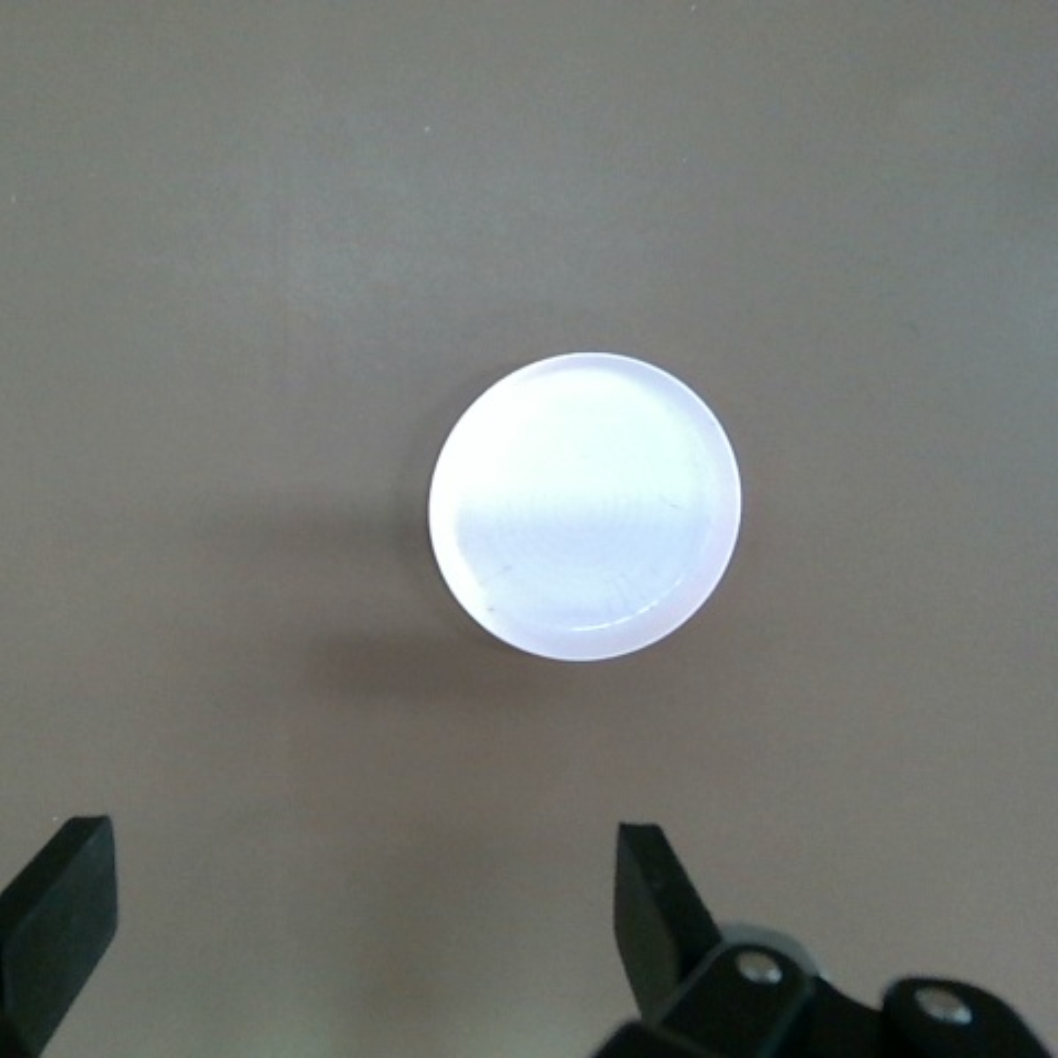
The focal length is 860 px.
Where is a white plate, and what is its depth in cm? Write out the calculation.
Position in the image: (587, 486)
Endpoints: (430, 506), (739, 506)
Span in the image = 739 − 430 = 309 px
Real span ≈ 18.3 cm
Depth = focal length × real span / span in the image = 860 × 18.3 / 309 = 50.9 cm
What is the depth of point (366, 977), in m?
0.579
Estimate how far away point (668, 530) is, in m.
0.516
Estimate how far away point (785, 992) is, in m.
0.099
